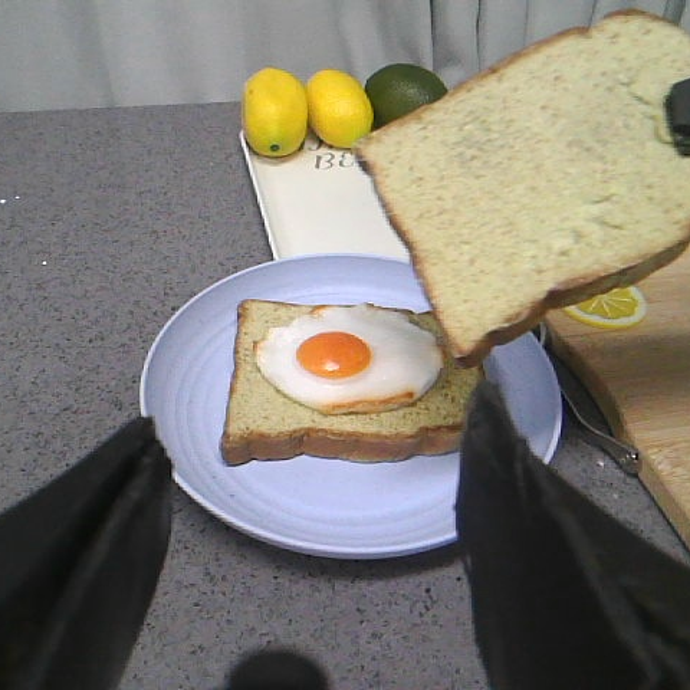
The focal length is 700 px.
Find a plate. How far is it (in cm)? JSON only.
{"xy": [319, 506], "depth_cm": 35.0}
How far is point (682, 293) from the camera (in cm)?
46.9
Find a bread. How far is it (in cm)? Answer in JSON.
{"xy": [536, 190], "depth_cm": 27.7}
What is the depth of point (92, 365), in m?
0.43
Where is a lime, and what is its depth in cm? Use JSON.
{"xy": [403, 86], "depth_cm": 63.8}
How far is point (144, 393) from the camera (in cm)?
36.6
